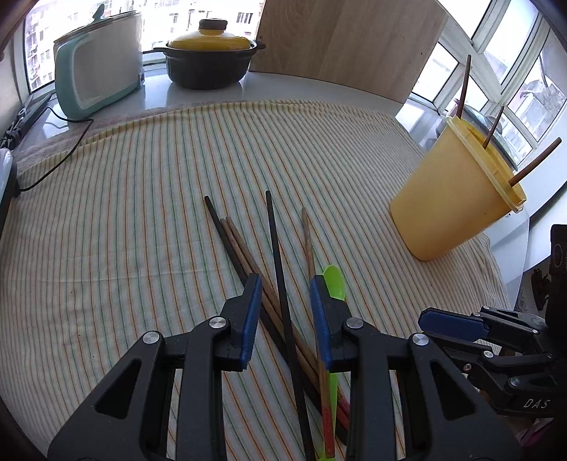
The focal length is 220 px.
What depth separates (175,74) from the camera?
0.25 metres

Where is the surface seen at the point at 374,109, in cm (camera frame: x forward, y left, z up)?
(44.1, -21.7, 28.8)

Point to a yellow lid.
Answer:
[208, 40]

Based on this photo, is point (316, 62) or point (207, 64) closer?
point (207, 64)

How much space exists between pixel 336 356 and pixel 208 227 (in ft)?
0.47

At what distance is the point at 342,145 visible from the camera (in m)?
0.29

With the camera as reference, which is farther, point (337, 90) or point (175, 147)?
point (337, 90)

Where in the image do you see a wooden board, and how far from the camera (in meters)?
(352,44), 0.369 meters

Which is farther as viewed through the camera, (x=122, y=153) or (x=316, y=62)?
(x=316, y=62)

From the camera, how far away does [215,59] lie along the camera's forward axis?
240 millimetres

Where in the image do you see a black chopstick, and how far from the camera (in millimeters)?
(275, 249), 180 millimeters

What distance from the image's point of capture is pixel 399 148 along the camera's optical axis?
353 millimetres

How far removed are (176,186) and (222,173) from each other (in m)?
0.05

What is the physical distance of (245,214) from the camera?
19.1cm

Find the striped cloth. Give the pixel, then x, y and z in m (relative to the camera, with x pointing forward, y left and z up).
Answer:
[122,213], at (0.156, 0.140, 0.014)

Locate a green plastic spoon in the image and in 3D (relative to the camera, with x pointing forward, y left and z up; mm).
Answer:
[334,282], at (173, -41, -42)

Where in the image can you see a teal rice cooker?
(101,66)

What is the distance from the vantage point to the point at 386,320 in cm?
17.4

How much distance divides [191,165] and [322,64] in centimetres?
42.2

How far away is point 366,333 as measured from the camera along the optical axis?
2.83 inches

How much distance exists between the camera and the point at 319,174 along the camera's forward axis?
24.4cm

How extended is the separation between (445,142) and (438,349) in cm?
18.2

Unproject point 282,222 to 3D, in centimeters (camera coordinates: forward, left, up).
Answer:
(19.8, 0.1, 0.7)
